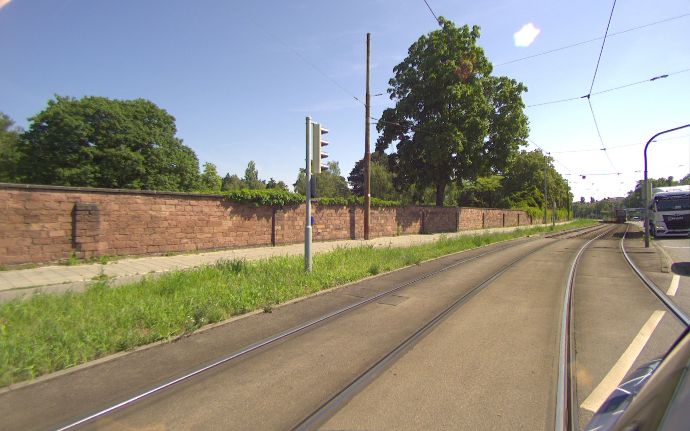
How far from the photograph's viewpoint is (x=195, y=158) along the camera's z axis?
176 ft

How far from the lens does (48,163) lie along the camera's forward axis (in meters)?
42.1

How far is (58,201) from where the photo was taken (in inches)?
374

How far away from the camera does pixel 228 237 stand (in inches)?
529

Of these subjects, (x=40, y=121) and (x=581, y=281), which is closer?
(x=581, y=281)

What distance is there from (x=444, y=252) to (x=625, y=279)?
5.69 meters

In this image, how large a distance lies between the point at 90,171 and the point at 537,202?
64207mm

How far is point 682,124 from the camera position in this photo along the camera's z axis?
15.6 m

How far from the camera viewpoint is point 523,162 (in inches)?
3057

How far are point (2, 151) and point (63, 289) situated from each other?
229 ft

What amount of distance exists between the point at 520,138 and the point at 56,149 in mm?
49149

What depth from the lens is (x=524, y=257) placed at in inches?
482

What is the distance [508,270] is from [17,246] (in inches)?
495

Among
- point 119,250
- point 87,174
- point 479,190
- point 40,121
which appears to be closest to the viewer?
point 119,250

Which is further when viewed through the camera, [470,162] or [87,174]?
[87,174]

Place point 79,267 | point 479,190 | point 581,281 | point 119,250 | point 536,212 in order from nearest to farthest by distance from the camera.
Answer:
point 581,281 < point 79,267 < point 119,250 < point 536,212 < point 479,190

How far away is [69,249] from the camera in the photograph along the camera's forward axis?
9.61 m

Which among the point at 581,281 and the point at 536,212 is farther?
the point at 536,212

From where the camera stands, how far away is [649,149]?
1678cm

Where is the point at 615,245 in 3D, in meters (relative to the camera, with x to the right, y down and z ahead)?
(12.91, 1.56, 16.74)

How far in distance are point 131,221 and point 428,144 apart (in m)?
17.9

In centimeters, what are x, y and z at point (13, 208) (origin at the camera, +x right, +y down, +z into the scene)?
(-807, -8, 880)

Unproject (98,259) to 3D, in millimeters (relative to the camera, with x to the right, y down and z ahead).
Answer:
(-6856, 1322, 10117)
